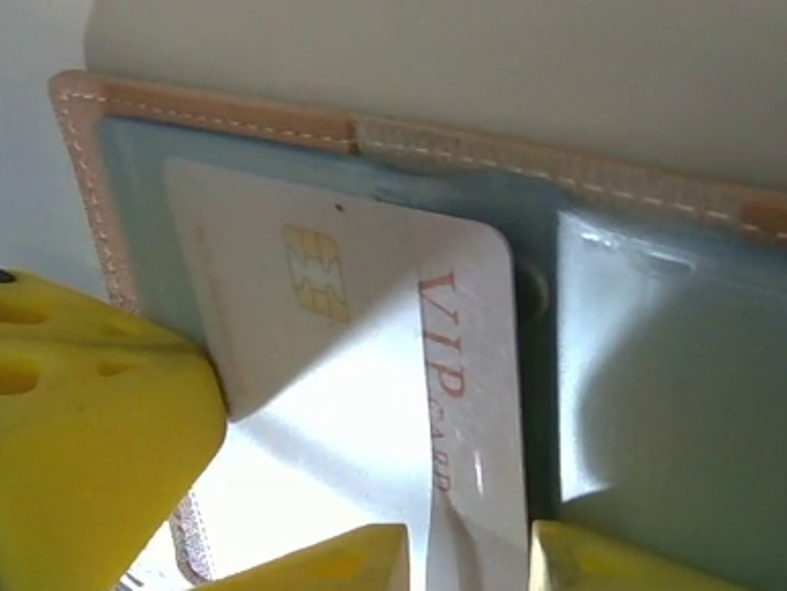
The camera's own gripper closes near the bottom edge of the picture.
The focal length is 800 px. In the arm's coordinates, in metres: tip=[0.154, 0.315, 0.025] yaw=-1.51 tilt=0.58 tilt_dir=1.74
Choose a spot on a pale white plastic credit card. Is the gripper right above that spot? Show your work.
Pale white plastic credit card: pixel (351, 369)
Where the gripper would land: (489, 539)
Gap right in the image ≈ -0.021 m
Gap up in the image ≈ 0.016 m
Image right, in the arm's axes = (cos(yaw), sin(yaw)) = (cos(-1.51), sin(-1.51)) = (0.061, -0.998)
Image up, in the arm's axes = (-sin(yaw), cos(yaw)) = (0.998, 0.061)
Move = gap right · image right + gap up · image up = -0.021 · (0.061, -0.998) + 0.016 · (0.998, 0.061) = (0.015, 0.022) m
Target = tip + move = (0.154, 0.315) + (0.015, 0.022) = (0.169, 0.337) m
Distance to move = √(0.015² + 0.022²) = 0.027 m
Lined up (within 0.02 m)? 0.027 ≥ 0.02, so no
